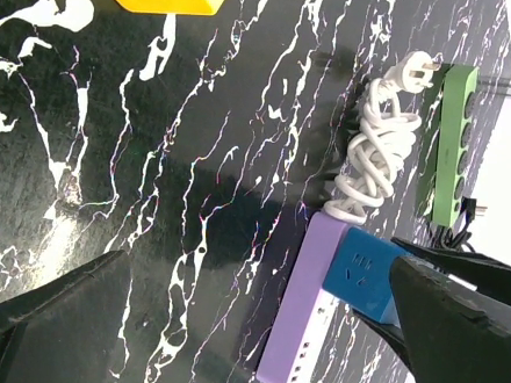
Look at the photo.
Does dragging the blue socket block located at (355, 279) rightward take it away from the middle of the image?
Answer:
Yes
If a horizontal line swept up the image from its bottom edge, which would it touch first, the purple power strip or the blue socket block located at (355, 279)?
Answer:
The purple power strip
